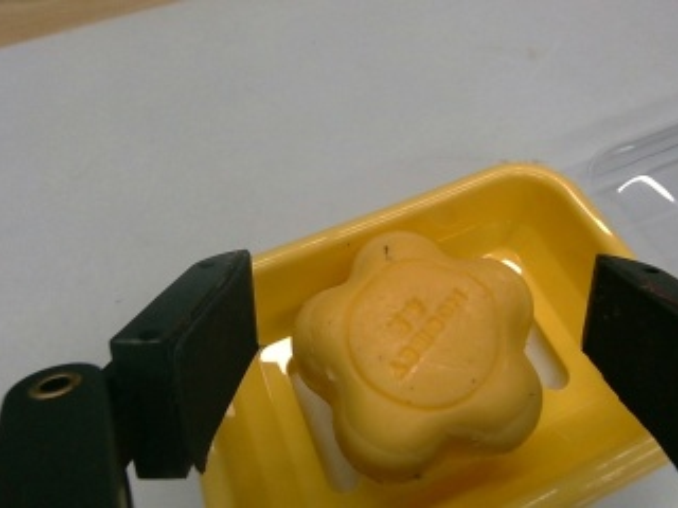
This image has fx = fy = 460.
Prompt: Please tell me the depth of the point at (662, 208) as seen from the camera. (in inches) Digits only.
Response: 6.7

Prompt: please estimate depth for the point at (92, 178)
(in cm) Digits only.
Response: 20.6

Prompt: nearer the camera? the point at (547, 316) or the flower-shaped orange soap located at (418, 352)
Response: flower-shaped orange soap located at (418, 352)

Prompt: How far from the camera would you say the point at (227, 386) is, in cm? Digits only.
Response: 8.3

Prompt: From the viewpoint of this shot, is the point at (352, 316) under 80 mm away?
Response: no

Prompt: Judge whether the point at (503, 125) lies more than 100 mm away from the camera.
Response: yes

